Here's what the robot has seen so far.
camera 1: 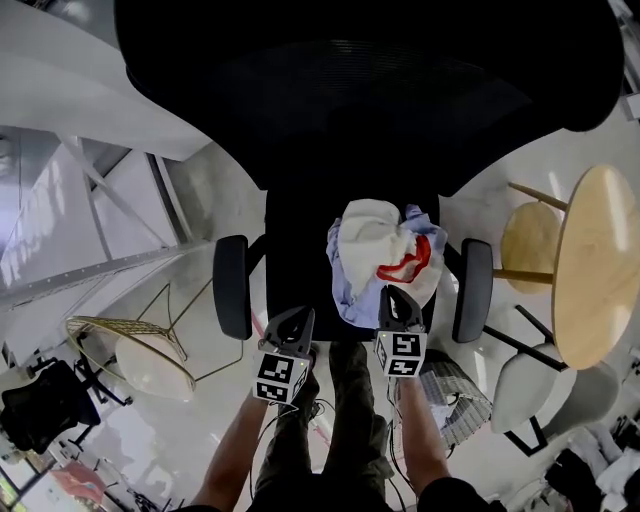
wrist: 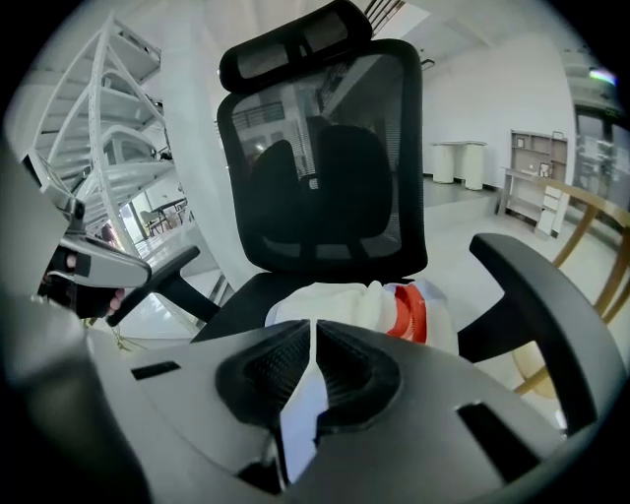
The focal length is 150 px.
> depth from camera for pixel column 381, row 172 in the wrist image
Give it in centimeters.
It's about 23.7 centimetres away.
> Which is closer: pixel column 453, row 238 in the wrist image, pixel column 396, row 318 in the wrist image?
Should be pixel column 396, row 318 in the wrist image.
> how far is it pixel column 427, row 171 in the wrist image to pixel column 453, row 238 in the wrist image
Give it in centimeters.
Around 265.0 centimetres.
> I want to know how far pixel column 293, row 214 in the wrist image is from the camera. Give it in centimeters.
Roughly 32.7 centimetres from the viewpoint.
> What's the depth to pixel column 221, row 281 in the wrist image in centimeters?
Close to 101.9 centimetres.
